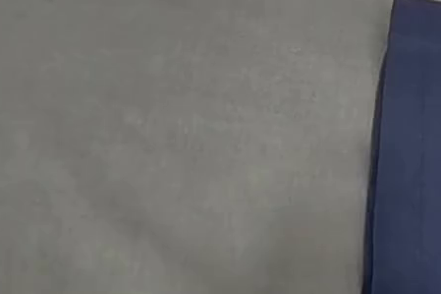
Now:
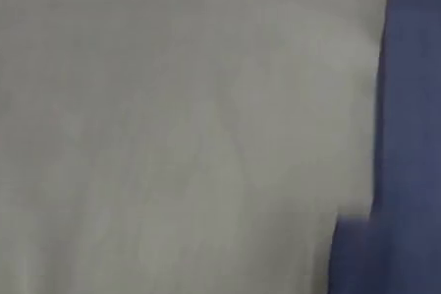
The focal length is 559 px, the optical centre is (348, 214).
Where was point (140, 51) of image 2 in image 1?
out of view
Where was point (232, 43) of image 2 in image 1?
out of view
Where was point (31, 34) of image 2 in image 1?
out of view
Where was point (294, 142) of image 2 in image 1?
out of view
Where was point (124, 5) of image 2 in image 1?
out of view
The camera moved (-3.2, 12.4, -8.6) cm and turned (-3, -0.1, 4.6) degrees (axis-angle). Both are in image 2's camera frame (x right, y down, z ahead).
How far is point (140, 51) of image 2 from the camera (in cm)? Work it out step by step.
In image 1: out of view, so can't triangulate
Estimated depth ≈ 27.8 cm
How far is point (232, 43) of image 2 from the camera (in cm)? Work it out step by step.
In image 1: out of view, so can't triangulate
Estimated depth ≈ 28.3 cm
